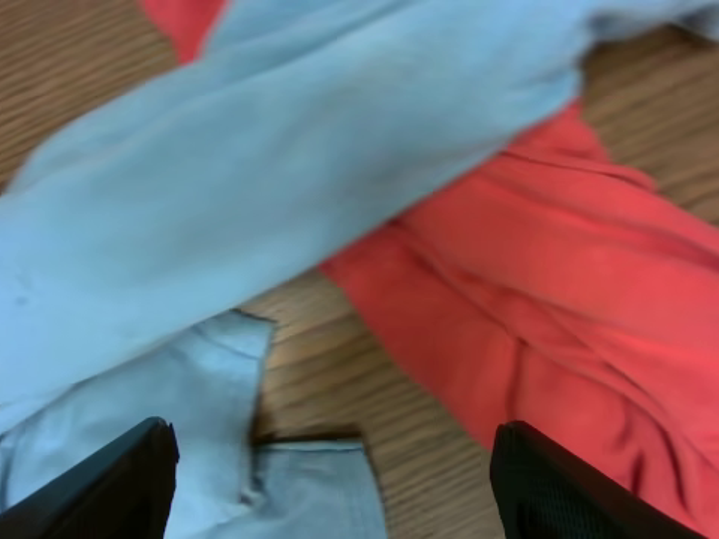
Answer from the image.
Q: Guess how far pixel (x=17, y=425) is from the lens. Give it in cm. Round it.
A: Measured from the camera, pixel (x=17, y=425) is 21 centimetres away.
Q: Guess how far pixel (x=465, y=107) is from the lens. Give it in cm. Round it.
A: Measured from the camera, pixel (x=465, y=107) is 20 centimetres away.
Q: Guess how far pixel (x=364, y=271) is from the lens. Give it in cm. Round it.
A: Measured from the camera, pixel (x=364, y=271) is 22 centimetres away.
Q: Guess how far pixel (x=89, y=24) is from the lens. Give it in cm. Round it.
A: Measured from the camera, pixel (x=89, y=24) is 22 centimetres away.
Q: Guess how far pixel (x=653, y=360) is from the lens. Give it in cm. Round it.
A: Measured from the camera, pixel (x=653, y=360) is 21 centimetres away.
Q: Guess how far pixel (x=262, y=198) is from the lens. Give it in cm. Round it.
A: Measured from the camera, pixel (x=262, y=198) is 19 centimetres away.
